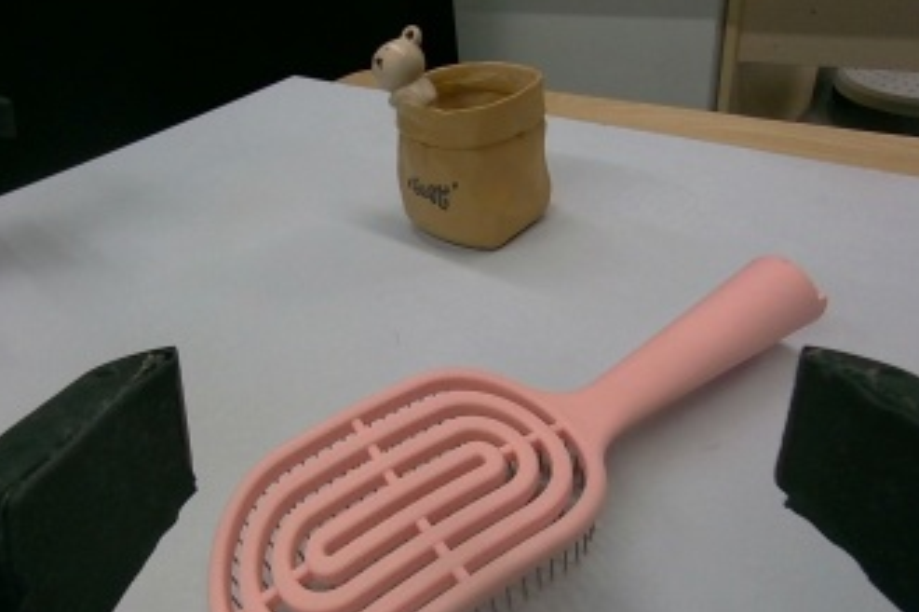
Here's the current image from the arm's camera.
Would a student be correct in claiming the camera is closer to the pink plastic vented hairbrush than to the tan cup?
yes
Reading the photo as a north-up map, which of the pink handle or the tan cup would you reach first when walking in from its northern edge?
the tan cup
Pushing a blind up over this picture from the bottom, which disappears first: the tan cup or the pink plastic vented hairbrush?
the pink plastic vented hairbrush
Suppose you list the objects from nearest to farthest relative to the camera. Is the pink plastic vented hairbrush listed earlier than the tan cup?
yes
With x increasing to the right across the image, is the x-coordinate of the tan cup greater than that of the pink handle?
no
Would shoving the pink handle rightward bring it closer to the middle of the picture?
no
